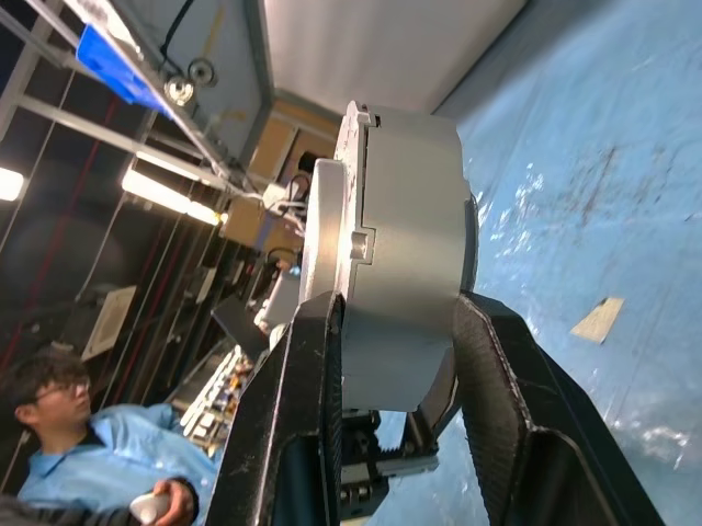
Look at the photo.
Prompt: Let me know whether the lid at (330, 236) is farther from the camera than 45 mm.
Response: Yes.

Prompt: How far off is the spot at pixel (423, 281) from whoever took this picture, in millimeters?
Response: 96 mm.

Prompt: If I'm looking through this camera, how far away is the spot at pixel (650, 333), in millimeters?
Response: 200 mm.

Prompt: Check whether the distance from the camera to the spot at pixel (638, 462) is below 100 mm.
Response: No.

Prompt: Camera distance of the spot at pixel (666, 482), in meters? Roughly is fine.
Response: 0.16 m.

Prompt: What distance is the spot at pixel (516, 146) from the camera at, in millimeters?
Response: 452 mm.

